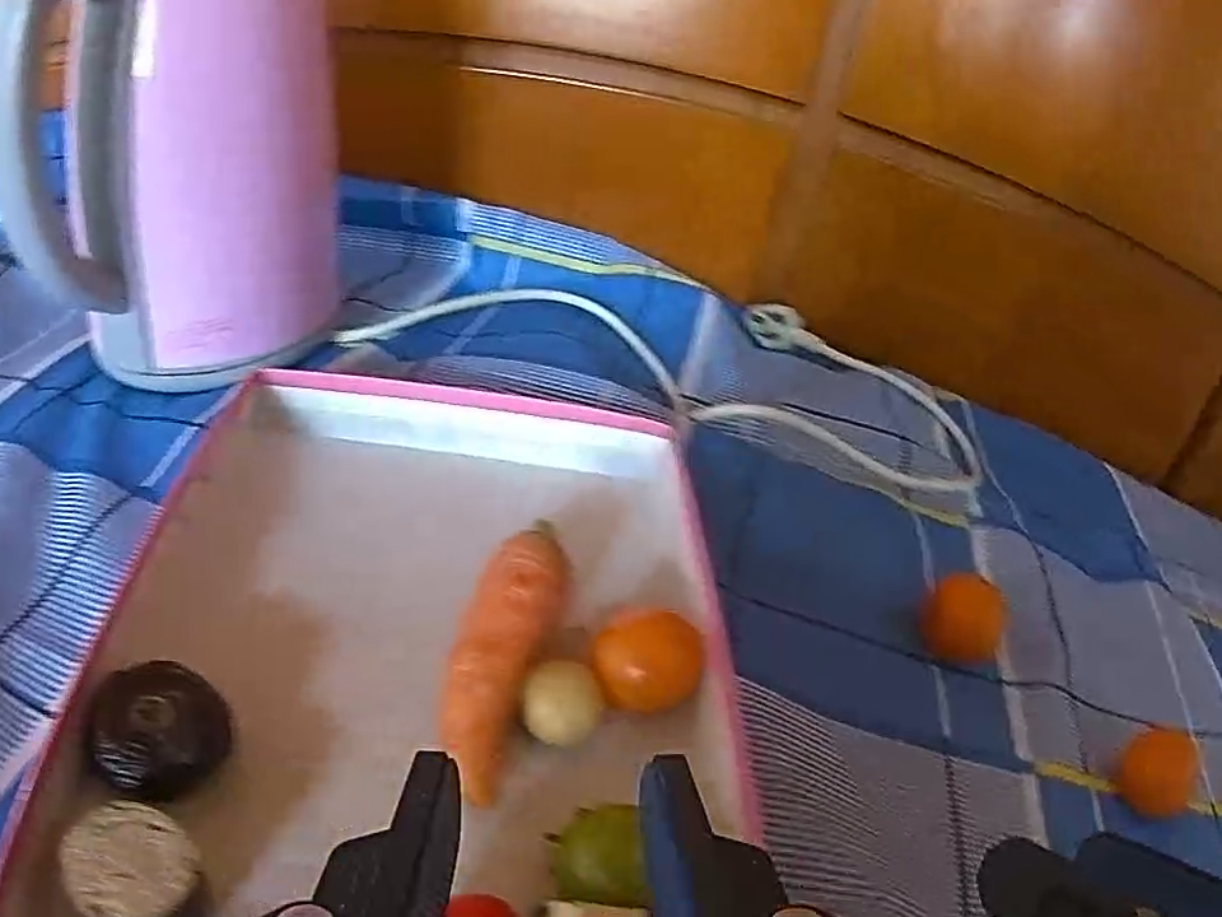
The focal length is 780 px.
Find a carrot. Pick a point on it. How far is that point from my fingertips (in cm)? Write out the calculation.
Where the fingertips would meet: pixel (543, 773), depth ≈ 13.1 cm
Carrot: pixel (519, 597), depth ≈ 24.5 cm
Forward = object depth - fingertip depth = 24.5 - 13.1 = 11.4 cm
Right of the fingertips ≈ -0.8 cm
Down from the fingertips ≈ -2.6 cm
Straight-line distance = sqrt(forward^2 + right^2 + down^2) = sqrt(11.4^2 + (-0.8)^2 + (-2.6)^2) = 11.7 cm
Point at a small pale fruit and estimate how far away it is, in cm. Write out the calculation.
Location: (561, 696)
Edge pixels: (561, 660), (561, 745)
Apparent size = 745 - 660 = 85 px
Actual size ≈ 2.5 cm
Depth = focal length * actual size / apparent size = 780 * 2.5 / 85 = 22.9 cm
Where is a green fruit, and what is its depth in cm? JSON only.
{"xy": [597, 857], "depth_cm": 18.3}
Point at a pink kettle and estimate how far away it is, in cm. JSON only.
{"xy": [194, 247], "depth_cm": 30.5}
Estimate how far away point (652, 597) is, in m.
0.29
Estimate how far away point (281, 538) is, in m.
0.28
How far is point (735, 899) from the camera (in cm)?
8.3
